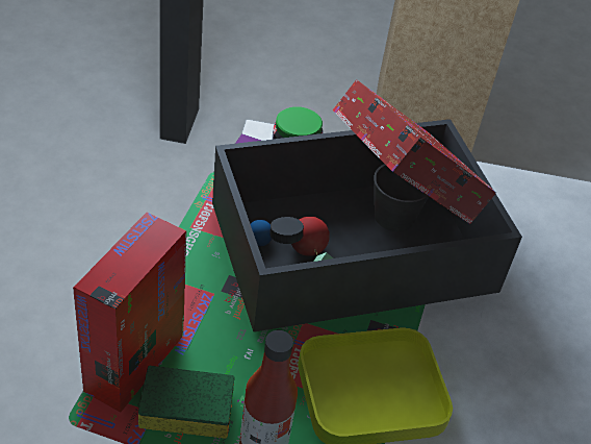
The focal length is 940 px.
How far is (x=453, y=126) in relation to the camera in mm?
1485

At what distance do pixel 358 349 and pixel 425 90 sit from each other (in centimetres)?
135.4

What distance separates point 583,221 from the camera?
1.54 meters

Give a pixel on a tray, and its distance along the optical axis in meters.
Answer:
[374,387], 1.263 meters

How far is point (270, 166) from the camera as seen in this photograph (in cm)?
144.3

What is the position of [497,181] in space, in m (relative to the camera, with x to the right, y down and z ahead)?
(0.338, -0.067, 1.588)

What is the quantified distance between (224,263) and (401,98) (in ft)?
4.22

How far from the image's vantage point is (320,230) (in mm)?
1383

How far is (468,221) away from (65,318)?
142.8cm

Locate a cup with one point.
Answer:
(392, 208)

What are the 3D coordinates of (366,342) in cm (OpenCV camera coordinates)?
(9.9, 16.7, 131.2)

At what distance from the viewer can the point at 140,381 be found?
1216mm

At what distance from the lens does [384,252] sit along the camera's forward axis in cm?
127.8

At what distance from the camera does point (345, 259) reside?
4.141 feet

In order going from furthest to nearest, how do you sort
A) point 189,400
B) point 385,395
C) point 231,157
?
point 231,157, point 385,395, point 189,400

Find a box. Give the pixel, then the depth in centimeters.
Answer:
[413, 152], 122.4 centimeters

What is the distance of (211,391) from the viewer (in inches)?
46.88

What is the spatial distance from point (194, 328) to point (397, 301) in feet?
0.97

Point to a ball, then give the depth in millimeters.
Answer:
[261, 231], 1395 millimeters

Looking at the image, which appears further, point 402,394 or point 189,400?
point 402,394

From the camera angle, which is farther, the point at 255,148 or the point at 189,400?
the point at 255,148
